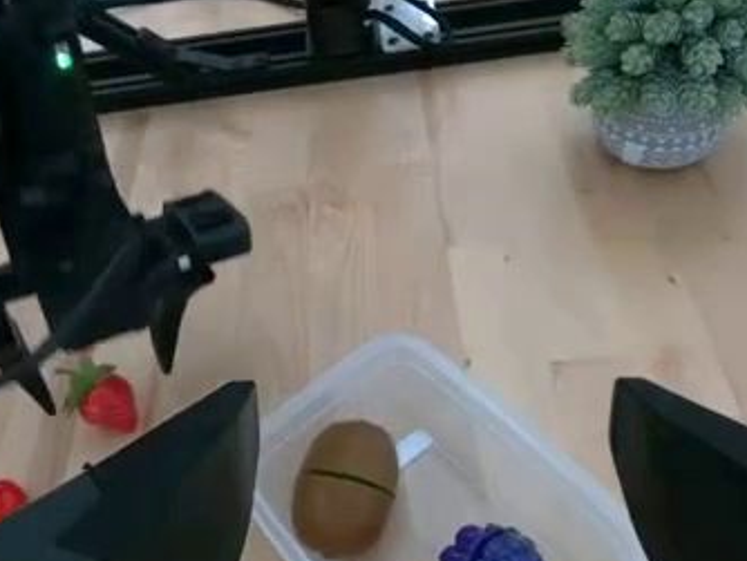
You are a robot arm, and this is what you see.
**Question:** If the image is turned a quarter turn counterclockwise, does the red strawberry at (99,394) end up higher or lower than the brown round fruit at (347,479)?
**Answer:** lower

**Question:** Viewing this photo the right way up, on which side of the brown round fruit at (347,479) does the red strawberry at (99,394) appear: right or left?
**Answer:** left

